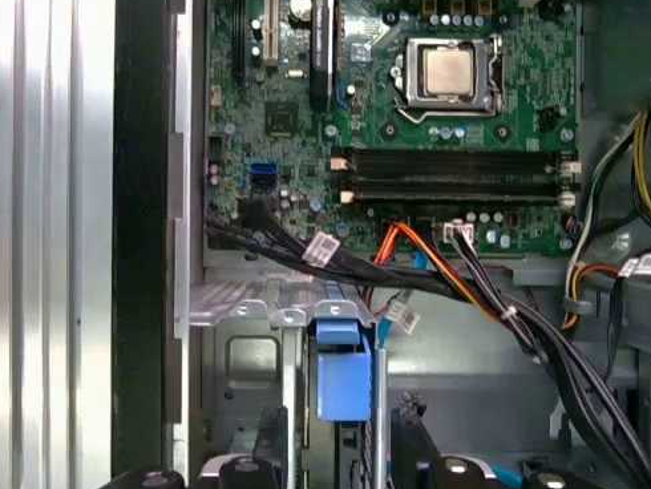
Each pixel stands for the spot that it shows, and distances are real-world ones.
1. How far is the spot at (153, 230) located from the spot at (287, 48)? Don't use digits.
twenty centimetres
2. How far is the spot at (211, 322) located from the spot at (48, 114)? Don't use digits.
twenty-four centimetres
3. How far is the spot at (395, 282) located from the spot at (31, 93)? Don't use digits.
twenty-eight centimetres
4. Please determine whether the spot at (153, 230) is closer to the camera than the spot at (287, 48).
yep
